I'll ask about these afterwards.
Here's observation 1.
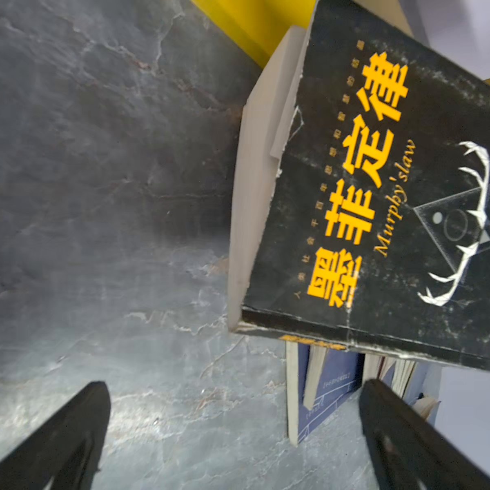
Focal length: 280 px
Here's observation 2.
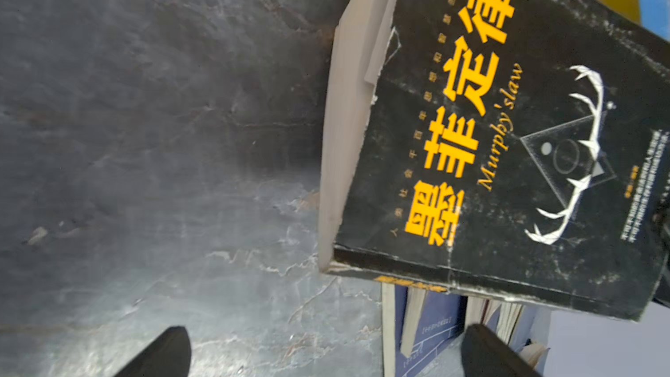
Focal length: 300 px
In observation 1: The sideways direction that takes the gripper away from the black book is left.
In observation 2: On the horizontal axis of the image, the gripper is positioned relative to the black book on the left.
